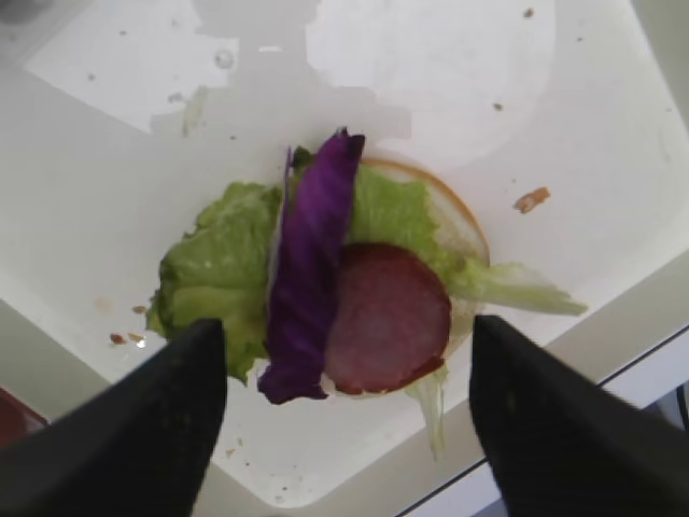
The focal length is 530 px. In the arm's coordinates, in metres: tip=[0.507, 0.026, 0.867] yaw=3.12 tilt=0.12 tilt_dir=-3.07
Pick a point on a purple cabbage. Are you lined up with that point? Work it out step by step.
Purple cabbage: pixel (314, 221)
Going straight down, the gripper lands at: (330, 276)
Error right in the image ≈ -0.004 m
Error up in the image ≈ 0.016 m
Image right, in the arm's axes = (cos(yaw), sin(yaw)) = (cos(3.12), sin(3.12)) = (-1.000, 0.022)
Image up, in the arm's axes = (-sin(yaw), cos(yaw)) = (-0.022, -1.000)
Move = error right × image right + error up × image up = -0.004 × (-1.000, 0.022) + 0.016 × (-0.022, -1.000) = (0.004, -0.016) m
Target = tip + move = (0.507, 0.026) + (0.004, -0.016) = (0.511, 0.010) m
Length of the move = √(0.004² + (-0.016)²) = 0.016 m
Lined up (within 0.02 m)? 0.016 < 0.02, so yes
